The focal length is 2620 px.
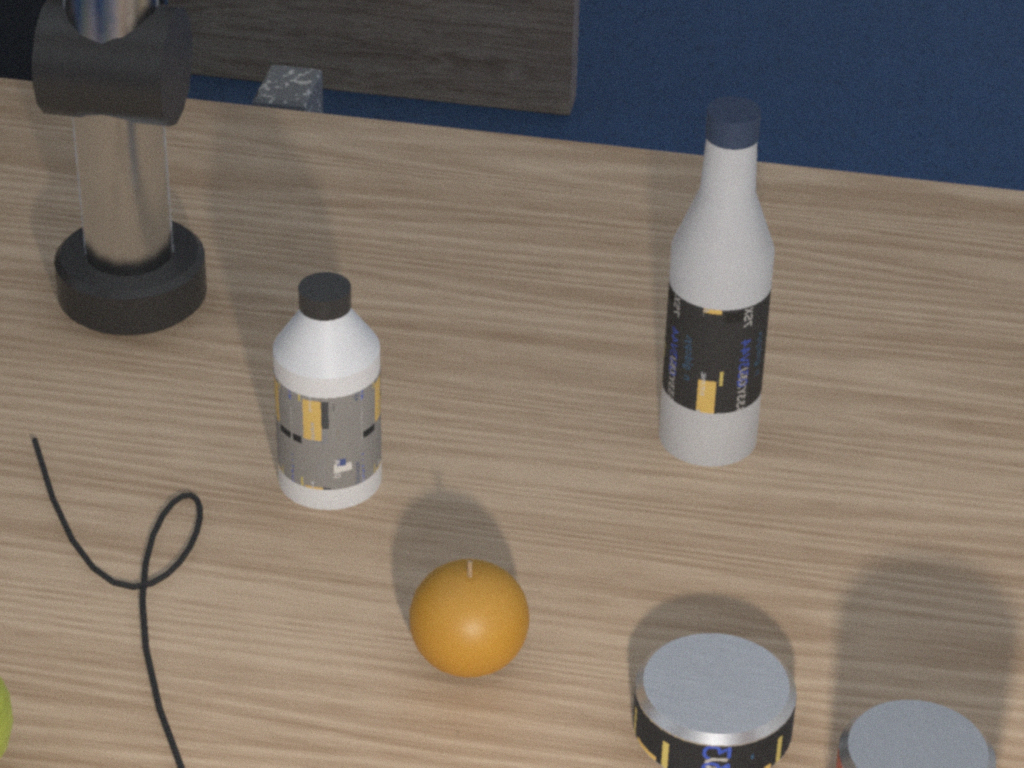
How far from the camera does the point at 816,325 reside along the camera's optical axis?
1698 mm

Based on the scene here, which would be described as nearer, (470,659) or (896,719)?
(896,719)

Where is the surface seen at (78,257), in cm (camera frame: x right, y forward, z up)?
(-27.9, 168.2, 8.1)

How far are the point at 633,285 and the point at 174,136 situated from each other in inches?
14.47

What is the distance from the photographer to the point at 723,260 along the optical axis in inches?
58.77

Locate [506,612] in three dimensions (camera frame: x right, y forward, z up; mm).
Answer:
(-3, 1395, -122)

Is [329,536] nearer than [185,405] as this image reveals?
Yes

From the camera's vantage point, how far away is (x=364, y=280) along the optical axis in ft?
5.673

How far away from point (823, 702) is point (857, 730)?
6.84 inches

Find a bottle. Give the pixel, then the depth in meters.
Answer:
(718,300), 1.505 meters

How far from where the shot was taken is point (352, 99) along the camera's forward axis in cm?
341.8

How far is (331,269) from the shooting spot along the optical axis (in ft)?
5.705

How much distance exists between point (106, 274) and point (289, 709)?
38.6 centimetres

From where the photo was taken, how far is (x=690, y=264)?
1.501 metres

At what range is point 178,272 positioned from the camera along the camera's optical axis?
1.671m

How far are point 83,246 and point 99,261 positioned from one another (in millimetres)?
33

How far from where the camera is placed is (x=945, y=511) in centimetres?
154.8

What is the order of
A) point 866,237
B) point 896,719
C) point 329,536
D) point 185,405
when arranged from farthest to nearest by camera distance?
1. point 866,237
2. point 185,405
3. point 329,536
4. point 896,719
